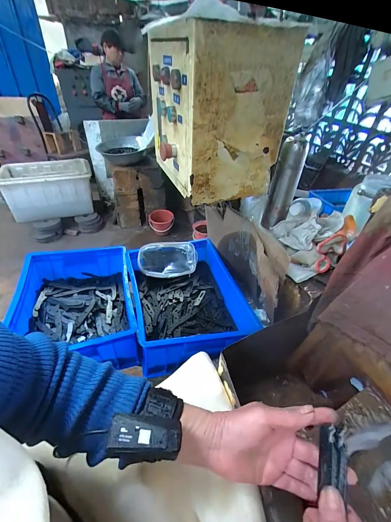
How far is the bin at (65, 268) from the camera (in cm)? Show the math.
Opposite edges: (3, 320), (136, 320)
Physical span ≈ 39.2 cm
Span in the image = 136 - 3 = 133 px
Focal length ≈ 250 px
Depth = focal length · physical span / span in the image = 250 · 39.2 / 133 = 73.7 cm
